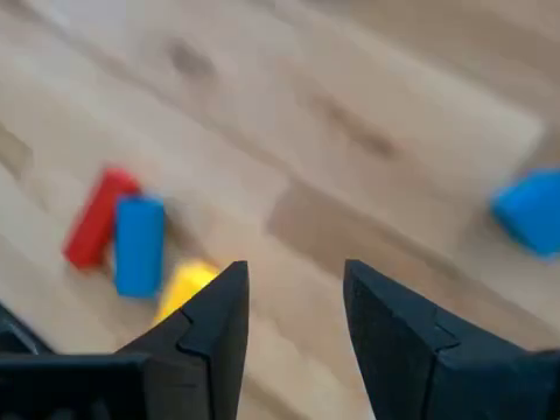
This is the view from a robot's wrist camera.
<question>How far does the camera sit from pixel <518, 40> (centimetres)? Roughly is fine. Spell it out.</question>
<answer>Twenty centimetres.</answer>
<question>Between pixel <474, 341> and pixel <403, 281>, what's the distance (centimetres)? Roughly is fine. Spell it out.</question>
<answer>Seventeen centimetres.</answer>
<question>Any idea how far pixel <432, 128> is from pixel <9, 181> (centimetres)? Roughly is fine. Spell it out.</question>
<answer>Thirty-two centimetres.</answer>
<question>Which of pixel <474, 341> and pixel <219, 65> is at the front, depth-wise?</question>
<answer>Pixel <474, 341>.</answer>
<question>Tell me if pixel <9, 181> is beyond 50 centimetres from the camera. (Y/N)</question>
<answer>N.</answer>
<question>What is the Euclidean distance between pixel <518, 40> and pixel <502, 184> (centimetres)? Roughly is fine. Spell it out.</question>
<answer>Eight centimetres.</answer>
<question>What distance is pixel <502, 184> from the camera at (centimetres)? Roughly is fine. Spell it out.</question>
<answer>Twenty-one centimetres.</answer>
